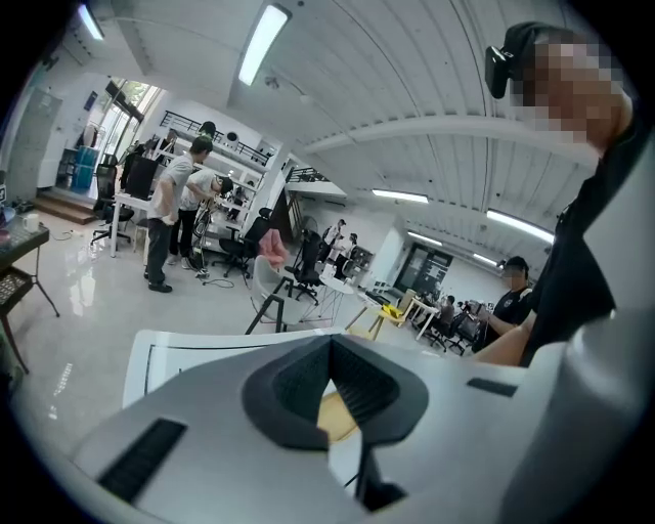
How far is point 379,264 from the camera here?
4.585m

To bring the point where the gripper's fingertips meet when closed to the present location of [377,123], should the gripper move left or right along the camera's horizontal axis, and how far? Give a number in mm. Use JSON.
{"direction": "right", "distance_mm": 666}

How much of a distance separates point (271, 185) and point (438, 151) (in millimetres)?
3071

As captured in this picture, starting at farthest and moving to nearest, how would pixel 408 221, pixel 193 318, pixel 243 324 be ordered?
1. pixel 408 221
2. pixel 243 324
3. pixel 193 318

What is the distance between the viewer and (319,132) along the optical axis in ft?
7.906

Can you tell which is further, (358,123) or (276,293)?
(358,123)

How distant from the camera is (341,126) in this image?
2.031m

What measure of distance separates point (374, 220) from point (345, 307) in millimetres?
2893

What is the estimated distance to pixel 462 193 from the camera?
6.991 ft

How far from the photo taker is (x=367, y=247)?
460.4 centimetres

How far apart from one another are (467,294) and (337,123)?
5638 mm

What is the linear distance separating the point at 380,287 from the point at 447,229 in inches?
107.52

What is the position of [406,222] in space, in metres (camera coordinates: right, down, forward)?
(2.566, -1.209, 4.671)

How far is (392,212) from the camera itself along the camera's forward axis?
14.026 feet

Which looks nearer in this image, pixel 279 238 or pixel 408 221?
pixel 279 238

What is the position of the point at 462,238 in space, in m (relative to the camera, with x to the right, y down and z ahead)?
(3.934, -0.603, 3.695)

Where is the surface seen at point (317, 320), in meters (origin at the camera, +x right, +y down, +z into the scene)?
(-0.158, 0.912, 2.189)

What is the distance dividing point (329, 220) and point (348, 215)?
2.628ft

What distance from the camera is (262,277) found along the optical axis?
4.545 ft

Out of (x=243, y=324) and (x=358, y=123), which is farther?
(x=358, y=123)

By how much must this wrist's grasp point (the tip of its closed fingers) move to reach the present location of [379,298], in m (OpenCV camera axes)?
(0.566, 0.389, 1.562)

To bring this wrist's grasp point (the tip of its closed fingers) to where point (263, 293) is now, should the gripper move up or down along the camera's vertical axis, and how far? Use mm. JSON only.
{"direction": "down", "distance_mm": 198}

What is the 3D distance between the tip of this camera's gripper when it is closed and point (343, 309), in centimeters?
290.8

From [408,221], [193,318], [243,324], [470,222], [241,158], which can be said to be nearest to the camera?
[193,318]

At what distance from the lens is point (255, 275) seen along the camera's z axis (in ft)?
3.742

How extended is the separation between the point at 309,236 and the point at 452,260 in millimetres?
4792

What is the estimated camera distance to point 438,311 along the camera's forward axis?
2.789 meters
